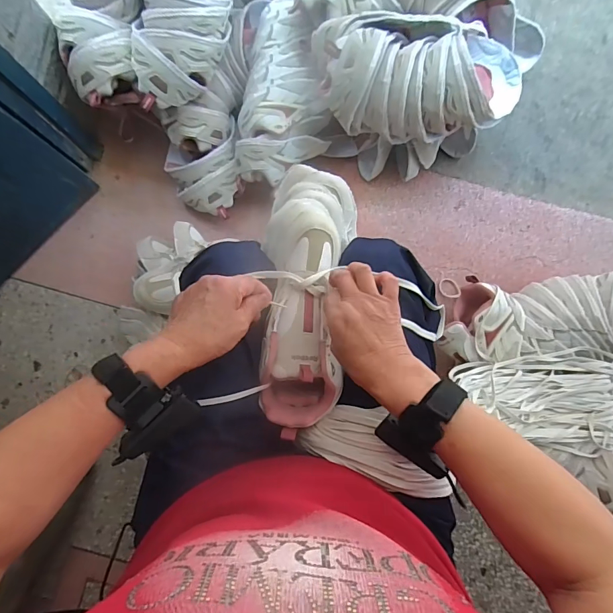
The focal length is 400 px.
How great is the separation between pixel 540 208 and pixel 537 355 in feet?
1.342

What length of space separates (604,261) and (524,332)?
15.28 inches

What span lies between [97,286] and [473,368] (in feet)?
2.748

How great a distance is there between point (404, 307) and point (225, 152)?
2.039ft

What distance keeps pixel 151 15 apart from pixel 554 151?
3.236ft

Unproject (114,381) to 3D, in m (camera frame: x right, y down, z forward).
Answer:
(-0.145, 0.057, 0.300)

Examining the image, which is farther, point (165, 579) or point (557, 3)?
point (557, 3)

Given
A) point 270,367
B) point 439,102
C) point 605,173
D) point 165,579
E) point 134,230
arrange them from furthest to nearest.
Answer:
point 605,173
point 134,230
point 439,102
point 270,367
point 165,579

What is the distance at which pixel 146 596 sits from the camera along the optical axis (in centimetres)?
18.4

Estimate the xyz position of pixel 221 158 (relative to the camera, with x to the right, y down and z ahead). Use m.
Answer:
(-0.185, -0.321, 0.888)

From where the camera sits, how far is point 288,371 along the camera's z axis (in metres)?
0.421

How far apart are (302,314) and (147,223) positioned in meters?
0.666

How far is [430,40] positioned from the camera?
2.622ft

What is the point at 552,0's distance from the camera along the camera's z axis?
3.999 feet

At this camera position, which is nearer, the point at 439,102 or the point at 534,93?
the point at 439,102

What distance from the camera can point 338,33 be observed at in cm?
77.0

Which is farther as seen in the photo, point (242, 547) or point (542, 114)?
point (542, 114)

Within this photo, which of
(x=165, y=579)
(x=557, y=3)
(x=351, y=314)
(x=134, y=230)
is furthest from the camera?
(x=557, y=3)

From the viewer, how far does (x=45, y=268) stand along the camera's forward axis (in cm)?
93.9

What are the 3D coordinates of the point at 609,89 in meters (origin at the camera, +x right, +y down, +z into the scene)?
(0.829, -0.591, 1.137)

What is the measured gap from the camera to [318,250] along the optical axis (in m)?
0.446

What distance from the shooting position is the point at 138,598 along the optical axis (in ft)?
0.604

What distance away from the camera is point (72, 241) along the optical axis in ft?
3.075
